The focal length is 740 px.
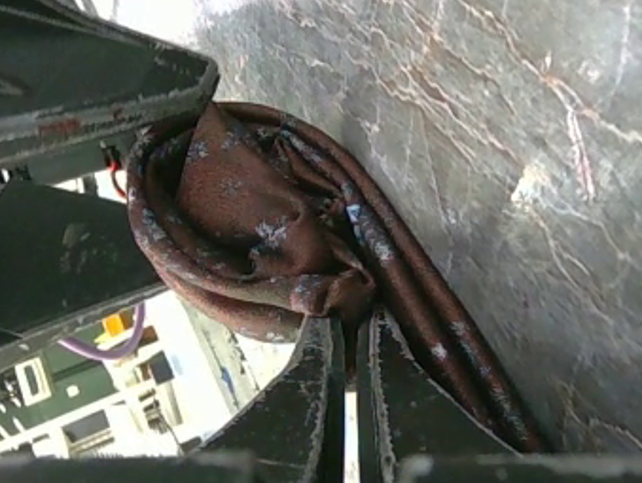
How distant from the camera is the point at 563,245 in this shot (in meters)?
0.092

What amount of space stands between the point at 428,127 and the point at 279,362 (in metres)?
0.196

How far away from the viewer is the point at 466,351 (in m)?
0.122

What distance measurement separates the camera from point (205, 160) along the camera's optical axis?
148mm

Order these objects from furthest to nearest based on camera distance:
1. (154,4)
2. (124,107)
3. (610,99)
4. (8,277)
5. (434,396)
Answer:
(154,4) > (8,277) > (124,107) > (434,396) > (610,99)

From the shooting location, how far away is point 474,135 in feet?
0.338

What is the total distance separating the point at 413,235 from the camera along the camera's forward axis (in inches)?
5.24

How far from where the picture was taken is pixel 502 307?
0.113 metres

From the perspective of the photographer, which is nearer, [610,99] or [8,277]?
[610,99]

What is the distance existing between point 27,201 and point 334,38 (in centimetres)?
10.8

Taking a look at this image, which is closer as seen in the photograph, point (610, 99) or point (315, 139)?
point (610, 99)

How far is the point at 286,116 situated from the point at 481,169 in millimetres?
58

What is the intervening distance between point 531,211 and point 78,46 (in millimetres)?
98

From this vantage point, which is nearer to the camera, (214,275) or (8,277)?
(214,275)

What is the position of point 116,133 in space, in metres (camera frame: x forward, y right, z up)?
(0.144, -0.039, 0.021)

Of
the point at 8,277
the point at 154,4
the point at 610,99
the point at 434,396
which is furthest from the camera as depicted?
the point at 154,4

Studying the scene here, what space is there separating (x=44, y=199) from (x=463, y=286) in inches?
5.04

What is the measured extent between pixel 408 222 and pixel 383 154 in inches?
0.52

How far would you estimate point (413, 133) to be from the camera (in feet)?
0.394

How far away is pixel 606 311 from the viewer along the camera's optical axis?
89 mm

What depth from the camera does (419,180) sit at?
0.408 feet

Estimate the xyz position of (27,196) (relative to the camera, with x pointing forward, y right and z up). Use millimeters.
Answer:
(203, -79, 12)

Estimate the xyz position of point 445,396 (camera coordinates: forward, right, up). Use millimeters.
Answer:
(97, 16, -20)
